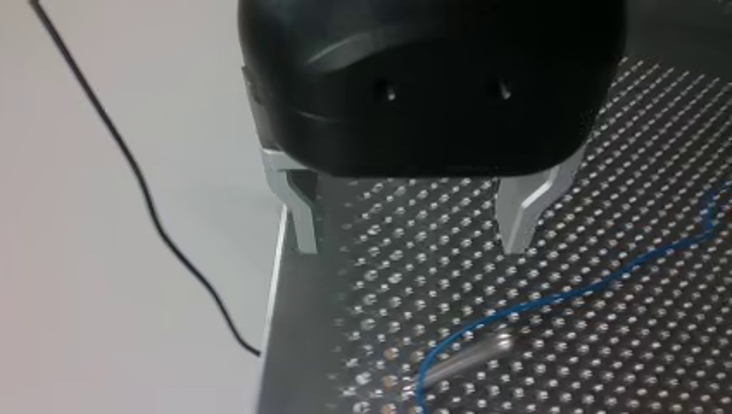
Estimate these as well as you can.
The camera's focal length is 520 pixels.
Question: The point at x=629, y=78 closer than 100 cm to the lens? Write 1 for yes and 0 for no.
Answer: 1

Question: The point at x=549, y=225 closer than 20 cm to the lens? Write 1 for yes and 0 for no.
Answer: 0

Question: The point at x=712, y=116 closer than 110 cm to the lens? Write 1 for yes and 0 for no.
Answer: 1

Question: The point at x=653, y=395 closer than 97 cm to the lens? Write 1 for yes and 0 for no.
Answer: 1

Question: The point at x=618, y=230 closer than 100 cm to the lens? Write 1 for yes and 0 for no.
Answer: 1

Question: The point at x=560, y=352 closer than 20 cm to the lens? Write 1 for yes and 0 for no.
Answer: 0

